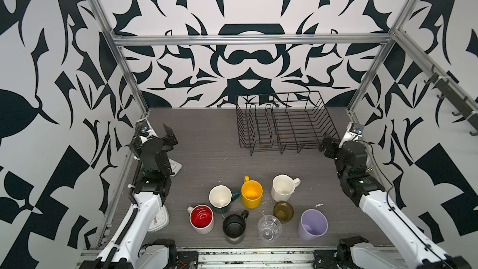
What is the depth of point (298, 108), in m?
1.247
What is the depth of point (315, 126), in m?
1.134
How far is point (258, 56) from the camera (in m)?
1.034
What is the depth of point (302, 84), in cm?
117.4
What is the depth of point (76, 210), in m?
0.720
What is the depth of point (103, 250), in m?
0.428
